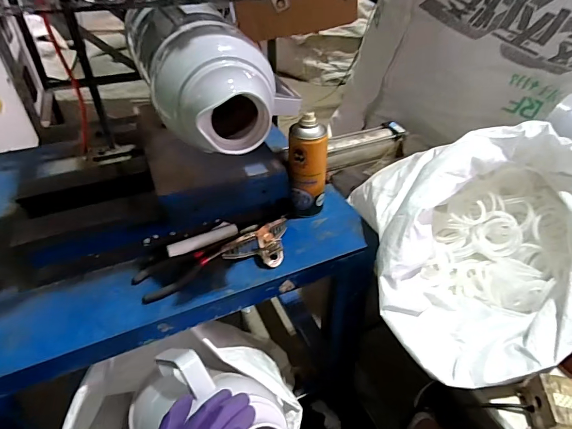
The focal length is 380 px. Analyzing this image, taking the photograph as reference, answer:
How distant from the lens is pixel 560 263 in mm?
551

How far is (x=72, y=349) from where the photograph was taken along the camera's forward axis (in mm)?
504

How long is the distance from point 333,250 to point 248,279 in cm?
15.0

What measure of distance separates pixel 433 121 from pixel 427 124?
18mm

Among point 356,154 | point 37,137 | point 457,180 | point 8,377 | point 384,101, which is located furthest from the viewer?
point 37,137

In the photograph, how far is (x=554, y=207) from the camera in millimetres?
634

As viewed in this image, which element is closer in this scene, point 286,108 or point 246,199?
point 286,108

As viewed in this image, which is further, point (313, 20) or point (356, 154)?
point (356, 154)

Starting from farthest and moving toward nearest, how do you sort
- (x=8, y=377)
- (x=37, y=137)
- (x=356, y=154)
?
1. (x=37, y=137)
2. (x=356, y=154)
3. (x=8, y=377)

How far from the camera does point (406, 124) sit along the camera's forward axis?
0.961 meters

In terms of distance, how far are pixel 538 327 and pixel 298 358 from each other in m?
0.835

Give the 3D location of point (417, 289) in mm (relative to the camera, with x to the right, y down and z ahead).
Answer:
(194, 110, 547)

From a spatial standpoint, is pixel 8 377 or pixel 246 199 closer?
pixel 8 377

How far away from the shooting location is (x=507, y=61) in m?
0.744

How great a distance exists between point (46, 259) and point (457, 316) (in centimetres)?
61.7

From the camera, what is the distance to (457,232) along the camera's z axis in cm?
65.1

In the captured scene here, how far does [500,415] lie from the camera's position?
0.477 m

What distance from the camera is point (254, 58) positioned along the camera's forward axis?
1.411 ft

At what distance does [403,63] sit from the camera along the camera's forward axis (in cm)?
87.5

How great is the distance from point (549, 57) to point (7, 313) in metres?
1.009

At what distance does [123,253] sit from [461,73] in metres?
0.759

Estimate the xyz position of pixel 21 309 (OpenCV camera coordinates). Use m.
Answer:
(-0.365, 0.132, 0.544)

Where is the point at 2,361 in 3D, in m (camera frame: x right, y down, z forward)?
(-0.345, 0.180, 0.480)
